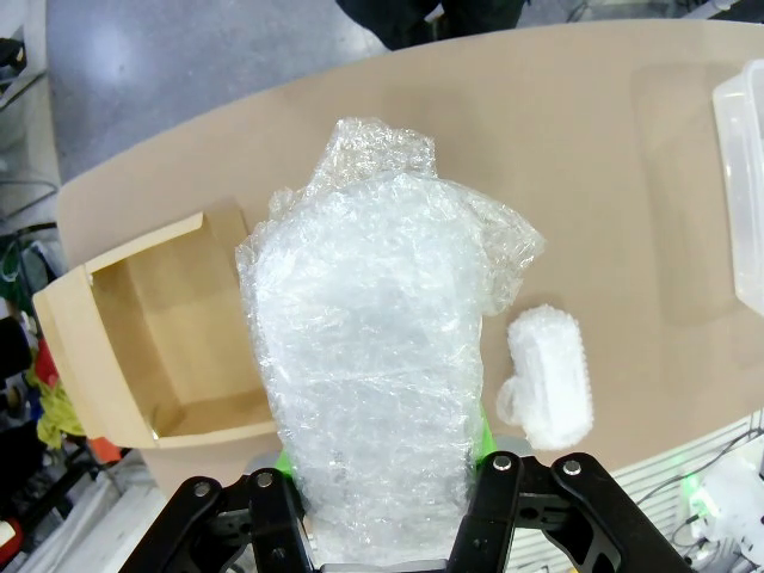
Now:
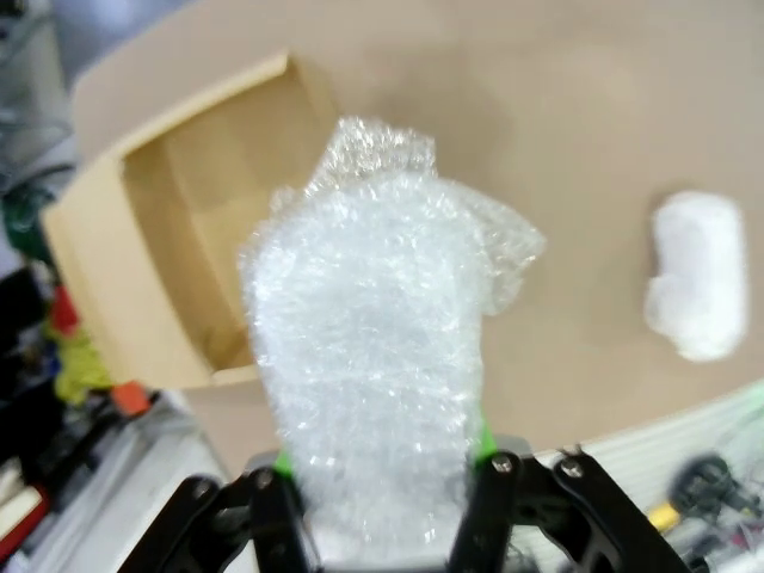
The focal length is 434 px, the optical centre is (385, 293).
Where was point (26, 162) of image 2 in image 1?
[15, 214]
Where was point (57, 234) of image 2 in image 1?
[44, 316]
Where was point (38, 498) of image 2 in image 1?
[13, 533]
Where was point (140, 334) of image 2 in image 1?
[105, 403]
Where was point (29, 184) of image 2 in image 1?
[16, 236]
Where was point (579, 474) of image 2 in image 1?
on the gripper
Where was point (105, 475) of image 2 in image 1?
[77, 518]
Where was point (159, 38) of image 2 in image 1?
[121, 169]
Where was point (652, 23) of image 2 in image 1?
[517, 154]
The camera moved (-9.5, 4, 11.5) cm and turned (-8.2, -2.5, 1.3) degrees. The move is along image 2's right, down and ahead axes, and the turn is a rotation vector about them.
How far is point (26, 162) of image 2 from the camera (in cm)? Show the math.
Same point in image 1: (15, 214)
Lens distortion: too large to triangulate
Depth by eye ≈ 134.2 cm
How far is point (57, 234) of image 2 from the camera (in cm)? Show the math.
Same point in image 1: (44, 316)
Lens distortion: too large to triangulate
Depth by eye ≈ 39.6 cm
